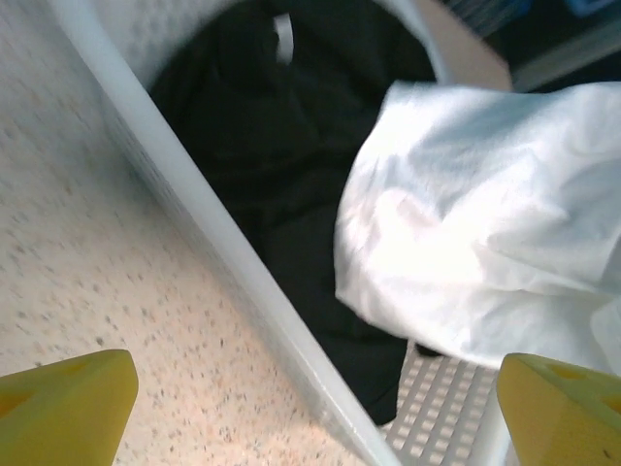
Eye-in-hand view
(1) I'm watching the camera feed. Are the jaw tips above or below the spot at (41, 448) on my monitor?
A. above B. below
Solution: A
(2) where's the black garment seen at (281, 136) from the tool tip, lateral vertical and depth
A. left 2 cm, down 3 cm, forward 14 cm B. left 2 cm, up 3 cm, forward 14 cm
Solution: B
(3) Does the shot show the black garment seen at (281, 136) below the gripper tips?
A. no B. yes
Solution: A
